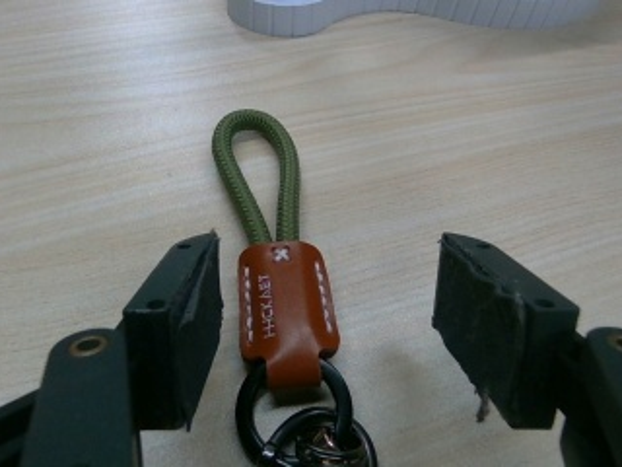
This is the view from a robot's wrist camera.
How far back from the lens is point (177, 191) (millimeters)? 144 millimeters
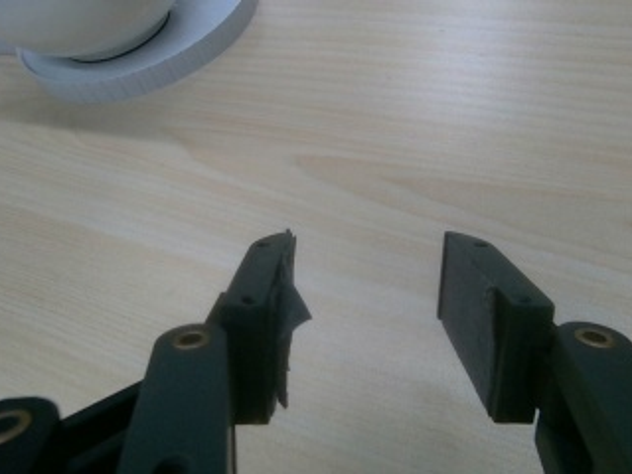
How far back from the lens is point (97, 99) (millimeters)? 270 millimeters
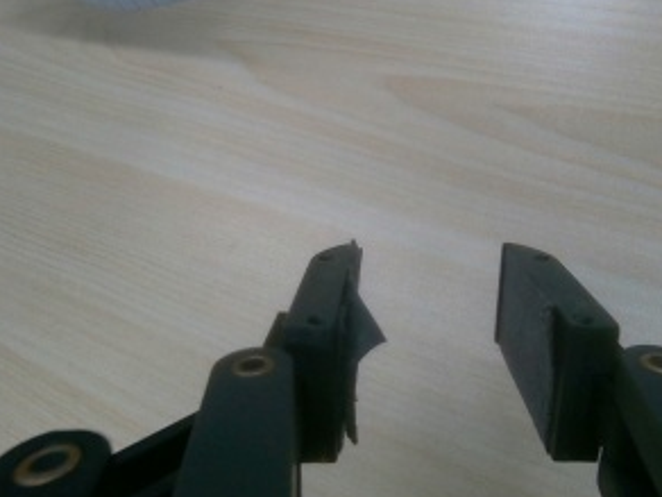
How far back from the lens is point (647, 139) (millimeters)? 150 millimeters
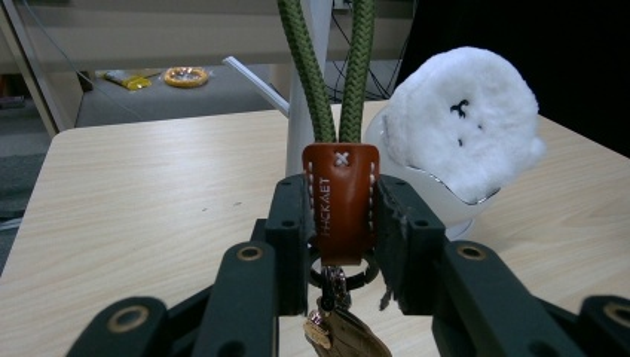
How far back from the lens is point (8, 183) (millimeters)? 1221 millimeters
